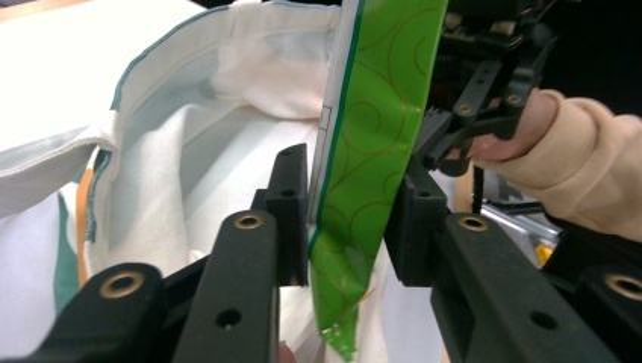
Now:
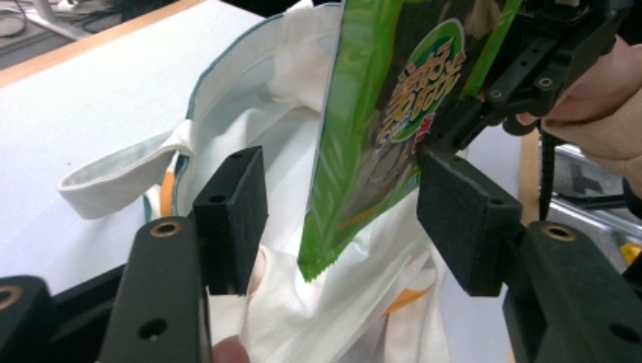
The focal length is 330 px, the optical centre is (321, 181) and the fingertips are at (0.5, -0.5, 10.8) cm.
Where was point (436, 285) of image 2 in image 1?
[376, 290]
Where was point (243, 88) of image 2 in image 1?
[181, 81]
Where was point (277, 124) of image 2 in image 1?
[220, 123]
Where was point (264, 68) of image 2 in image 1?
[206, 62]
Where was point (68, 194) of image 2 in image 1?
out of view
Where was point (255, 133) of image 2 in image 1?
[194, 131]
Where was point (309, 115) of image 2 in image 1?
[255, 115]
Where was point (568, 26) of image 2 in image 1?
[507, 50]
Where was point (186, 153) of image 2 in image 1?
[109, 148]
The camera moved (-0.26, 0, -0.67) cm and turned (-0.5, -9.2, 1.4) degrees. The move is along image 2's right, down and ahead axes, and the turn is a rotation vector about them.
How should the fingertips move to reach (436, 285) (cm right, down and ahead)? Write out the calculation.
Same point in image 1: (376, 290)
Lens distortion: small
Without the rotation = (376, 290) rotated by (0.5, 9.2, -1.4) degrees = (435, 289)
Disparity in y = 289 - 285 = 4 px, too small to triangulate
Depth by eye: about 23.9 cm
Right of the camera = (x - centre x) * depth / focal length = (436 - 321) * 23.9 / 330 = 8.3 cm
Down from the camera = (y - centre y) * depth / focal length = (285 - 181) * 23.9 / 330 = 7.5 cm
From the fingertips = (right, down, depth) - fingertips = (8.3, 7.5, 23.9) - (0.5, -0.5, 10.8) = (7.8, 8.0, 13.1) cm
Would closing now pinch that exact spot? no
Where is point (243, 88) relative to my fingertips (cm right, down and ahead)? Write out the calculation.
Same point in image 1: (181, 81)
Lens distortion: small
Without the rotation = (181, 81) rotated by (0.5, 9.2, -1.4) degrees = (237, 86)
Disparity in x = 237 - 243 = -6 px, too small to triangulate
Depth by eye: about 26.5 cm
Right of the camera = (x - centre x) * depth / focal length = (243 - 321) * 26.5 / 330 = -6.3 cm
Down from the camera = (y - centre y) * depth / focal length = (88 - 181) * 26.5 / 330 = -7.5 cm
From the fingertips = (right, down, depth) - fingertips = (-6.3, -7.5, 26.5) - (0.5, -0.5, 10.8) = (-6.8, -7.0, 15.7) cm
Would closing now pinch that exact spot? no
